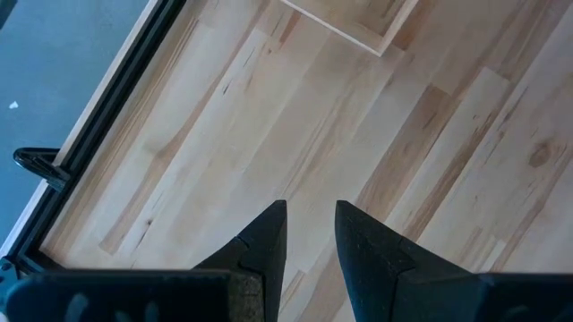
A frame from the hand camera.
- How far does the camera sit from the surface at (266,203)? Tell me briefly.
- The surface at (266,203) appears at a camera distance of 0.364 metres.
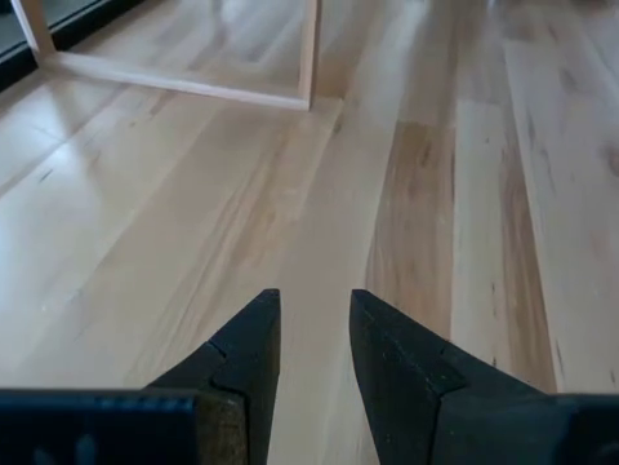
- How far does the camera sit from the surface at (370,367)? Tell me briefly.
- The surface at (370,367) appears at a camera distance of 0.089 metres.
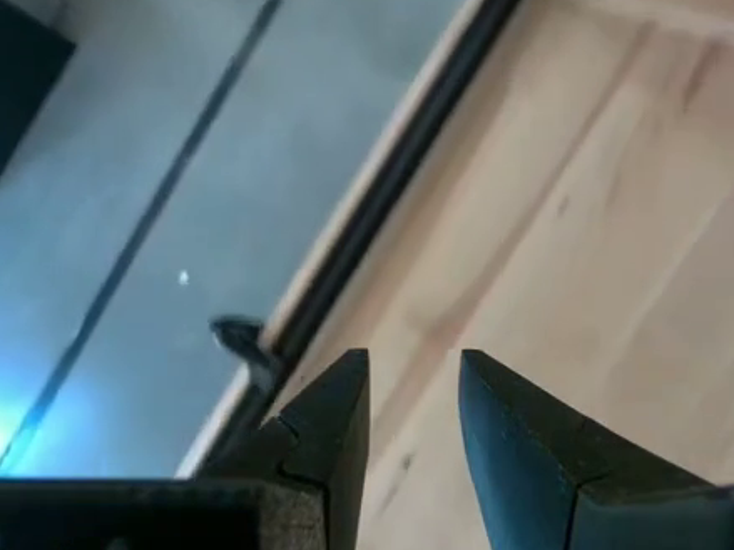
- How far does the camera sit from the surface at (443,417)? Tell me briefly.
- The surface at (443,417) appears at a camera distance of 0.354 metres.
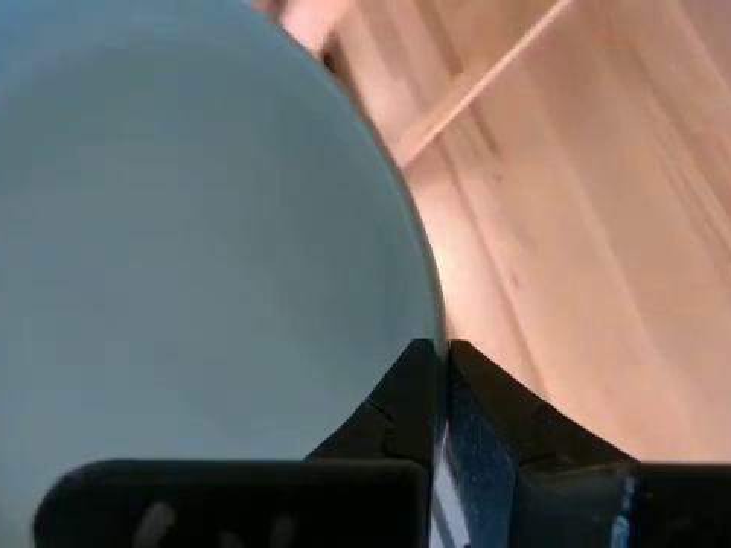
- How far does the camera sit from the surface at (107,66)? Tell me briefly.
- The surface at (107,66) appears at a camera distance of 0.136 metres.
